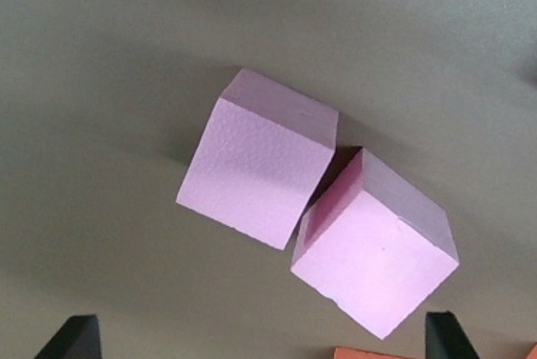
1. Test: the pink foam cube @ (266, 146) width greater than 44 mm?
Yes.
